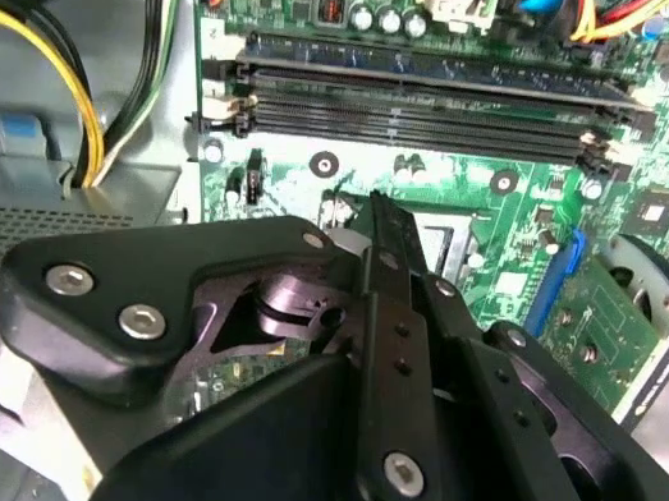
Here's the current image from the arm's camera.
**Can you estimate how far point (99,378) is from point (518,442) in centimetres? Roughly is fine.**
6 centimetres

**Taking 20 centimetres as the threshold, is point (305,58) beyond it from the camera?
a. Yes
b. No**
b. No

**Could you figure out which of point (514,201) and point (518,442) is farther away?
a. point (514,201)
b. point (518,442)**
a. point (514,201)

**Out of point (99,378) and point (462,247), which one is the farther away?
a. point (462,247)
b. point (99,378)**
a. point (462,247)

